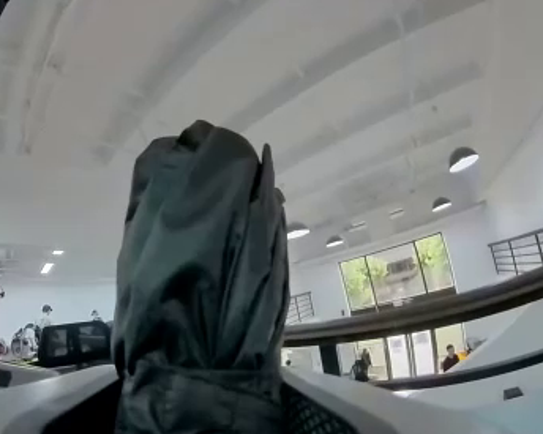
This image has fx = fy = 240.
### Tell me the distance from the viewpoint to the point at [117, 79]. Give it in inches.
82.0 in

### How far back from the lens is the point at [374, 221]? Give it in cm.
642.6 cm

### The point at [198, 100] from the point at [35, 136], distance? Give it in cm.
212.0 cm

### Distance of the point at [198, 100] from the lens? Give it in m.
2.948 m

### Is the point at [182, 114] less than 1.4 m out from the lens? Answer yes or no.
no

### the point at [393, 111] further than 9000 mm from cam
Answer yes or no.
no

